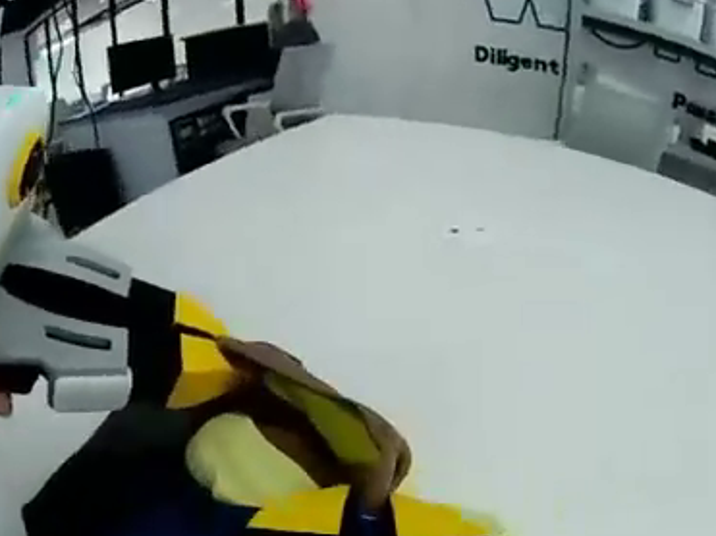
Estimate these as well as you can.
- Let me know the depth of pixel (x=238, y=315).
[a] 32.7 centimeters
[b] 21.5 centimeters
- [a]
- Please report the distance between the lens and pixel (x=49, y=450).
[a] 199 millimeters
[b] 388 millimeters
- [a]
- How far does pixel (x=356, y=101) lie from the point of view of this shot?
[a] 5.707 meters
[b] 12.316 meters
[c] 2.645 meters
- [c]
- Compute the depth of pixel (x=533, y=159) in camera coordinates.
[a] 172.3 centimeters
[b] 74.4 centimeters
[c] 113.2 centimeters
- [b]
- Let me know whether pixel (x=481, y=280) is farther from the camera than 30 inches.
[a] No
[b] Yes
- [a]
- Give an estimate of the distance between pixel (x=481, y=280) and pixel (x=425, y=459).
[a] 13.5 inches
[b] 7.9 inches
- [b]
